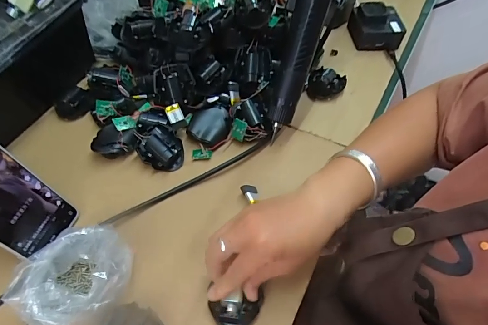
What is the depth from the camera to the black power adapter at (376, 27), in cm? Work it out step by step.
Edges: (347, 27), (405, 27)
Real size parallel to the image plane ≈ 9.7 cm
Apparent size = 405 − 347 = 58 px
Focal length ≈ 340 px
Depth = focal length × real size / apparent size = 340 × 9.7 / 58 = 56.9 cm
